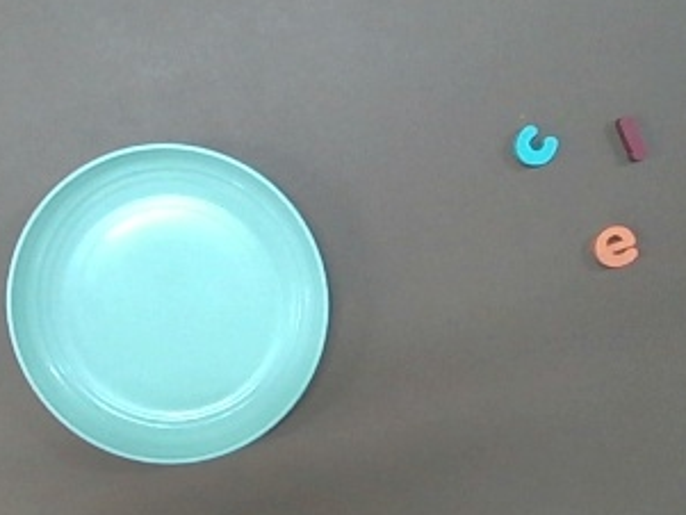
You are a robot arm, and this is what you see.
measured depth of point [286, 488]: 570 millimetres
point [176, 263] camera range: 548 millimetres
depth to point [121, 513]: 559 millimetres
